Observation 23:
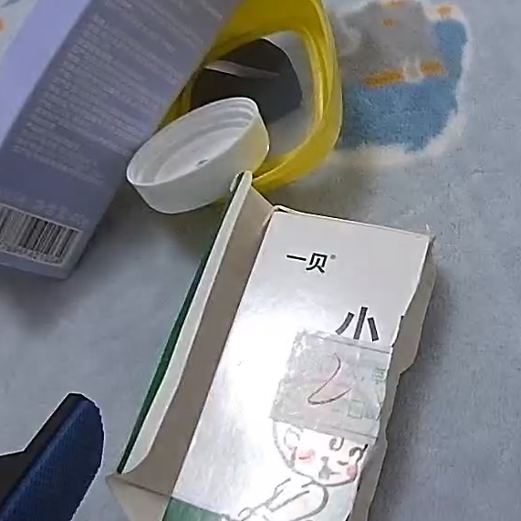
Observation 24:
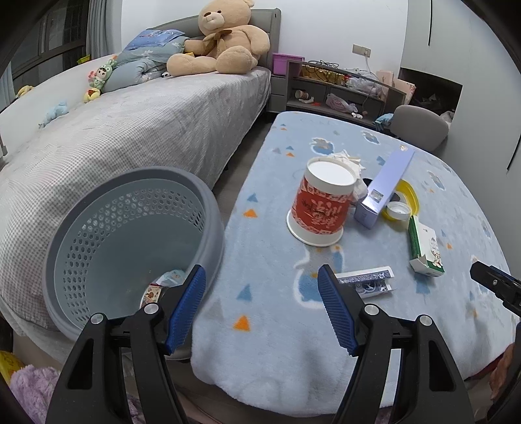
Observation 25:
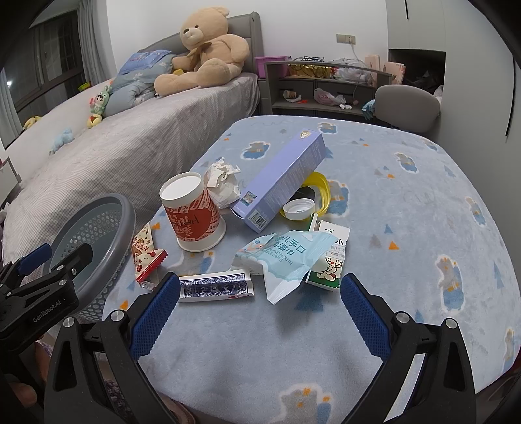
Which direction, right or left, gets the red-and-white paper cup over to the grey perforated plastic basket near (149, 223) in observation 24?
Left.

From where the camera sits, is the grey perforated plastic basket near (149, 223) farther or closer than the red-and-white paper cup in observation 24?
Farther.

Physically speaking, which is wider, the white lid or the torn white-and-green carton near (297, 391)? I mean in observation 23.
The torn white-and-green carton.

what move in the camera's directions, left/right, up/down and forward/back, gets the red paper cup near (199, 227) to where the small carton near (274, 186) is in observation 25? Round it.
Right: 9cm, then up: 5cm, then forward: 1cm.

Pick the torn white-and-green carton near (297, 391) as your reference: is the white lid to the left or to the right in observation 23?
Left.

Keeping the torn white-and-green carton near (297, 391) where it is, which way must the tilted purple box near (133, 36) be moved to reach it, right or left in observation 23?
Right.

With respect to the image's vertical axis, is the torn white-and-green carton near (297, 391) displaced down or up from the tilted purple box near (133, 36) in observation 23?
Down.

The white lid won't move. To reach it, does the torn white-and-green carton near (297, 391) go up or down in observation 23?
Up.

